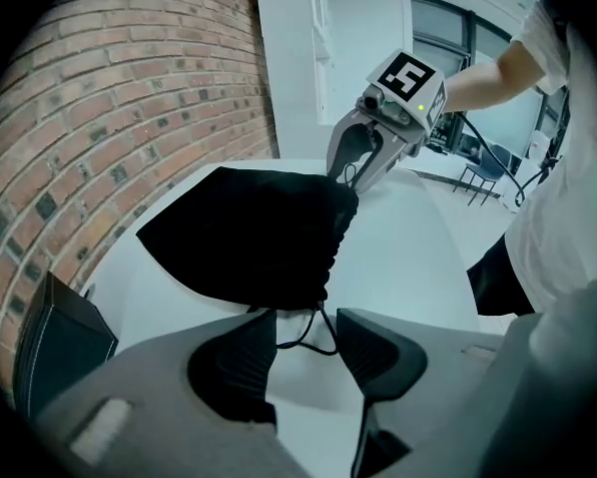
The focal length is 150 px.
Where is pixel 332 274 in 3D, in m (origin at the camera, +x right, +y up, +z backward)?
(0.031, -0.033, -0.138)

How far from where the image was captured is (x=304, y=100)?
1.942 ft

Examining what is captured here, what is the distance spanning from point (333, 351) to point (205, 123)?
0.671m

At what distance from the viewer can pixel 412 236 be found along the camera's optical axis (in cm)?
15.7

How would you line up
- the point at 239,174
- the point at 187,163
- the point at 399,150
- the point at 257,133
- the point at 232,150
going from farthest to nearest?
the point at 257,133, the point at 232,150, the point at 187,163, the point at 239,174, the point at 399,150

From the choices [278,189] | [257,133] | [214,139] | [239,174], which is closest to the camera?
[278,189]

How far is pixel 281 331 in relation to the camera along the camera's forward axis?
0.355ft

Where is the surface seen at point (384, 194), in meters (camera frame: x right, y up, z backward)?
(0.140, 0.072, -0.222)

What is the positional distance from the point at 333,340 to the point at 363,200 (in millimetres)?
190

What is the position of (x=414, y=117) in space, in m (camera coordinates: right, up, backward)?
(0.140, 0.149, -0.126)

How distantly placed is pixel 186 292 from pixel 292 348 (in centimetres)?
12.2

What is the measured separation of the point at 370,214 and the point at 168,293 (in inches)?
10.41

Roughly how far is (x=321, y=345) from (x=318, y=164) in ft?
1.058

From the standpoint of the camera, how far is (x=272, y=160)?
35.6cm

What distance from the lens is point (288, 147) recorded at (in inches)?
31.83

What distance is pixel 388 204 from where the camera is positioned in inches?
7.98

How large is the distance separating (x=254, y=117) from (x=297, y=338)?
2.968 ft

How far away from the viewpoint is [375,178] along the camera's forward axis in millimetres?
179

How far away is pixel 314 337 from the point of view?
0.103m

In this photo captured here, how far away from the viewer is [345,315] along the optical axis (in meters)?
0.085

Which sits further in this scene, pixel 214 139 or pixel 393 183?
pixel 214 139

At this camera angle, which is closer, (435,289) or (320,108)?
(435,289)

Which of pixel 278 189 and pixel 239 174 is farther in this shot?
pixel 239 174
